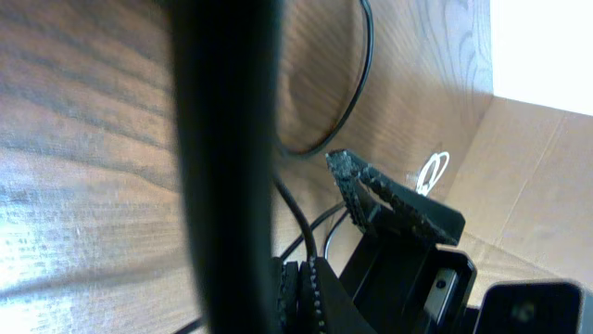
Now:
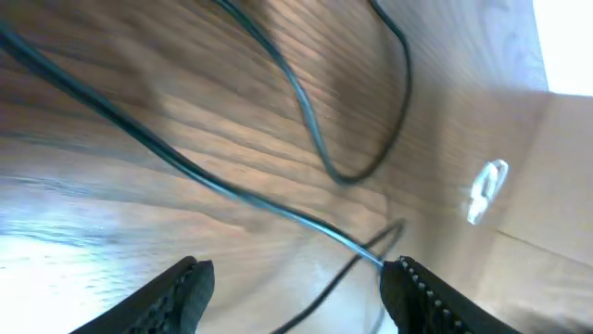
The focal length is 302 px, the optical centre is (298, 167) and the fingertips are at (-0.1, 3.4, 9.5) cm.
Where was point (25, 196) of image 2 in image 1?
out of view
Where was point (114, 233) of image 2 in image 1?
[25, 190]
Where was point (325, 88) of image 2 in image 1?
[286, 56]
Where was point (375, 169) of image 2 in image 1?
[323, 144]
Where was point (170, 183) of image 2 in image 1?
[100, 138]
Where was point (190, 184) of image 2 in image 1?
[125, 141]
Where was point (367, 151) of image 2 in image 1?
[319, 126]
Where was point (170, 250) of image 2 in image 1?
[97, 214]
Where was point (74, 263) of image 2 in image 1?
out of view
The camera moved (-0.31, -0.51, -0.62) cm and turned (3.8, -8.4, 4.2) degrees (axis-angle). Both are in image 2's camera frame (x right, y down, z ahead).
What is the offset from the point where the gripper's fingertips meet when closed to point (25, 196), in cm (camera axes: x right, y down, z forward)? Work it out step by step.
Match in image 1: out of view, so can't triangulate
Depth by eye: about 10.0 cm
Right of the camera: about -9.2 cm
Down from the camera: about 1.0 cm
Offset = (right, down, depth) - fingertips = (-9.2, 1.0, 10.0) - (-0.1, 3.4, 9.5) = (-9.1, -2.4, 0.5) cm
Would closing now pinch that exact spot? no
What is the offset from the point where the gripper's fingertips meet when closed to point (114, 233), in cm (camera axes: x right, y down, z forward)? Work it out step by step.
Match in image 1: (25, 190)
Lens distortion: small
Corrected for the turn = (25, 190) rotated by (-3.8, 8.4, -4.2) degrees = (97, 223)
Disparity in x = 97 - 114 = -17 px
Pixels from centre = 97 - 298 = -201 px
Depth = (focal length * move right - pixels from centre * move ahead) / disparity = (302 * (-0.31) - (-201) * (-0.62)) / (-17) = (-93.62 - 124.62) / (-17) = -218.24 / (-17) = 12.8 cm
Right of the camera = (x - centre x) * depth / focal length = (114 - 298) * 12.8 / 302 = -7.8 cm
Down from the camera = (y - centre y) * depth / focal length = (233 - 167) * 12.8 / 302 = 2.8 cm
Offset = (right, down, depth) - fingertips = (-7.8, 2.8, 12.8) - (-0.1, 3.4, 9.5) = (-7.7, -0.6, 3.3) cm
Would closing now pinch that exact spot? no
